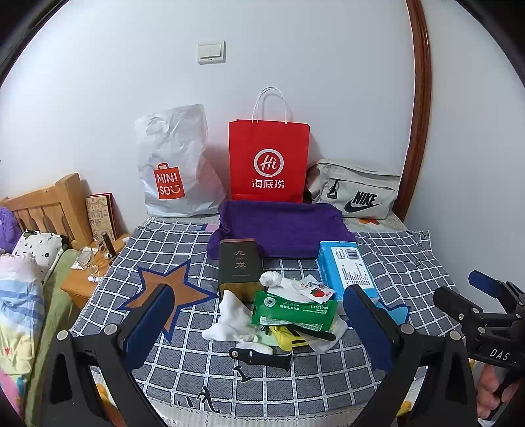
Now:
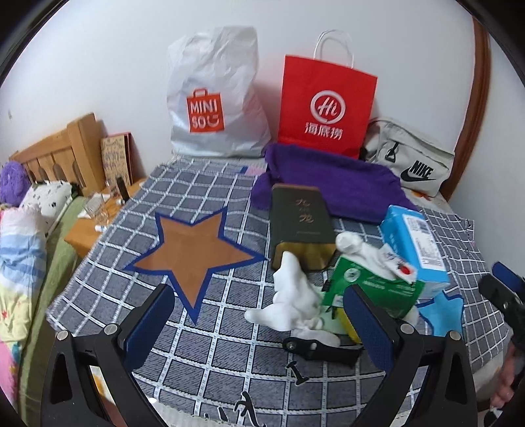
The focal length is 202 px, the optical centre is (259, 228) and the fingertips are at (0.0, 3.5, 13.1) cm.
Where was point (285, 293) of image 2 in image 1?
[223, 318]
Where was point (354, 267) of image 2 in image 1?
[269, 296]
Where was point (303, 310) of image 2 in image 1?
[238, 329]
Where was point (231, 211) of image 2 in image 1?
[193, 262]
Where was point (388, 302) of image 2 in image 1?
[307, 319]
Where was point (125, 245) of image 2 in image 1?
[117, 292]
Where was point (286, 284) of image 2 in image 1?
[224, 312]
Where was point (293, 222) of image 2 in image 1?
[231, 268]
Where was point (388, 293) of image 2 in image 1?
[304, 312]
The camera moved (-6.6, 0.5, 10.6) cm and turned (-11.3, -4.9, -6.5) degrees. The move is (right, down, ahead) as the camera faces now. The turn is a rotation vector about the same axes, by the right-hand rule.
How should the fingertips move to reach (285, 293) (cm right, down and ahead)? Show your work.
In image 1: (223, 318)
Lens distortion: too large to triangulate
Depth ≈ 19.4 cm
Right of the camera ≈ 2.6 cm
Down from the camera ≈ 6.5 cm
From the fingertips = (right, down, depth) − fingertips = (2.6, 6.5, 19.4) − (0.0, 3.5, 13.1) = (2.6, 3.0, 6.3) cm
Between the fingers? no
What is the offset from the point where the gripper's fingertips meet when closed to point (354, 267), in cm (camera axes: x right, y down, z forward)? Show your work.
In image 1: (269, 296)
Lens distortion: too large to triangulate
Depth ≈ 18.6 cm
Right of the camera ≈ 9.6 cm
Down from the camera ≈ 4.0 cm
From the fingertips = (right, down, depth) − fingertips = (9.6, 4.0, 18.6) − (0.0, 3.5, 13.1) = (9.6, 0.5, 5.5) cm
Between the fingers? no
